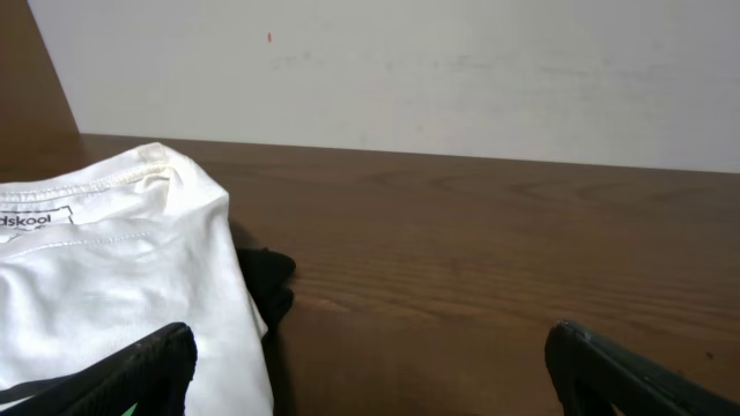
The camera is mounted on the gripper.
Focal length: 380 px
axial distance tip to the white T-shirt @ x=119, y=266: 11.6 centimeters
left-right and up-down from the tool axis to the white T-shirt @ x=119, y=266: 15.2 centimeters left, 5.8 centimeters down
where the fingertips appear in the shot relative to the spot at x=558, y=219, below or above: below
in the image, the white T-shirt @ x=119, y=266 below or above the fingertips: above
